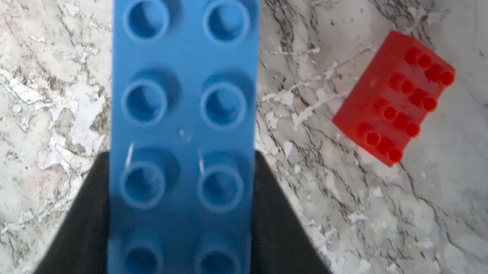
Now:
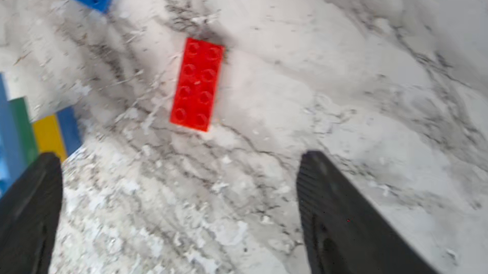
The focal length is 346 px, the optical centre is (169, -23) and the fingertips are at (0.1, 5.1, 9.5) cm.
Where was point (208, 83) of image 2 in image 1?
[423, 112]
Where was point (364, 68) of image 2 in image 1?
out of view
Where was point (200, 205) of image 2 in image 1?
[327, 230]
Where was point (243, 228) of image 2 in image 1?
[364, 267]
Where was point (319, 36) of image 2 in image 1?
out of view
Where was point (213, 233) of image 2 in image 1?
[329, 261]
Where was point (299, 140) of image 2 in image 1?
[467, 200]
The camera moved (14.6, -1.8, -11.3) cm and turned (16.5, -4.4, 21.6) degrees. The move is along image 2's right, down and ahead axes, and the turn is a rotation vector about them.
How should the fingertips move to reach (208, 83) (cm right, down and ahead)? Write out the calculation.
Match in image 1: (423, 112)
Lens distortion: small
Corrected for the turn = (423, 112) rotated by (-16.5, 4.4, -21.6) degrees = (564, 117)
Shift in x = 564 − 208 = 356 px
Pixels from centre = 564 − 169 = 395 px
Depth = (focal length × move right − pixels from centre × move ahead) / shift = (346 × 14.6 − 395 × (-11.3)) / 356 = (5051.6 − (-4463.5)) / 356 = 9515.1 / 356 = 26.7 cm
Right of the camera ≈ 2.9 cm
Down from the camera ≈ 7.6 cm
Offset = (right, down, depth) − fingertips = (2.9, 7.6, 26.7) − (0.1, 5.1, 9.5) = (2.8, 2.5, 17.2) cm
Between the fingers? no
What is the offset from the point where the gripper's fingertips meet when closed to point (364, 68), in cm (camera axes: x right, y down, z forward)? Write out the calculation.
Match in image 1: out of view, so can't triangulate
Depth ≈ 29.0 cm
Right of the camera ≈ 16.3 cm
Down from the camera ≈ 7.1 cm
Offset = (right, down, depth) − fingertips = (16.3, 7.1, 29.0) − (0.1, 5.1, 9.5) = (16.2, 2.0, 19.5) cm
Between the fingers? no
